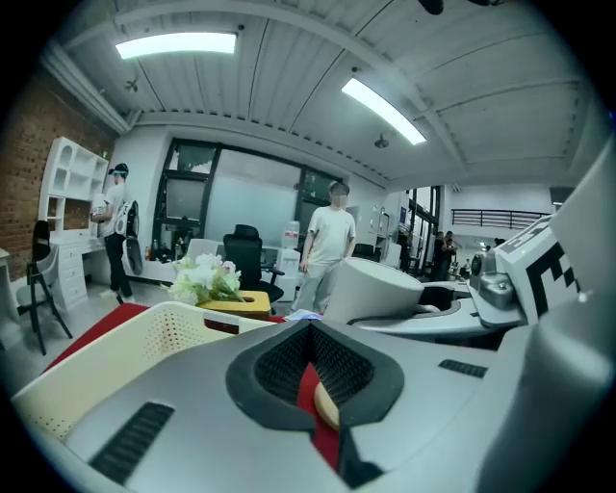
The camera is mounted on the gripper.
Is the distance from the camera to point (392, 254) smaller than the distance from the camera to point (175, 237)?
No
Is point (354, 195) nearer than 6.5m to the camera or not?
Yes
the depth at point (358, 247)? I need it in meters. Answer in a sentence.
In camera coordinates, point (358, 247) has a depth of 2.18m.
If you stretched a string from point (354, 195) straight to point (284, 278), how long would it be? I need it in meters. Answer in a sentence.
In the real scene, point (354, 195) and point (284, 278) are separated by 2.22m, point to point.
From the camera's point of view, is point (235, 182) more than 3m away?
No
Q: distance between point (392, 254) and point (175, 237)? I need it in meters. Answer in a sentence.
The estimated distance from point (175, 237) to point (392, 254) is 4.16m.
